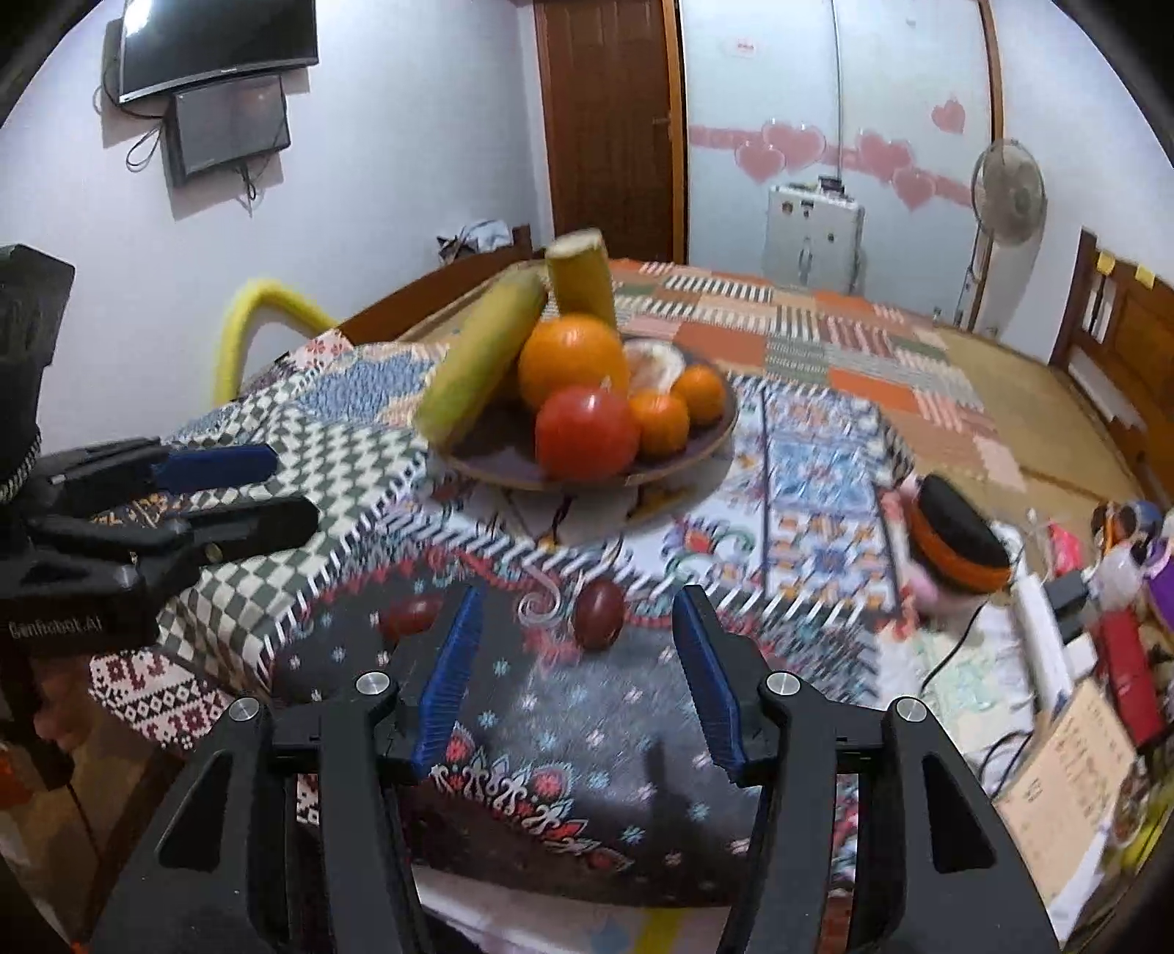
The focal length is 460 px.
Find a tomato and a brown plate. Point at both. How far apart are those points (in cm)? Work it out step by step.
Tomato: at (588, 434), depth ≈ 19.3 cm
Brown plate: at (705, 441), depth ≈ 23.1 cm
Gap across the image ≈ 6.3 cm
Depth gap = 23.1 - 19.3 = 3.8 cm
Distance = sqrt(gap across the image^2 + depth gap^2) = sqrt(6.3^2 + 3.8^2) = 7.4 cm
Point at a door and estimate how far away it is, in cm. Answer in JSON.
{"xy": [610, 125], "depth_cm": 202.5}
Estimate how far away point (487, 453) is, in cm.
25.6
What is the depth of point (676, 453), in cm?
23.2
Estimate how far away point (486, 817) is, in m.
0.127
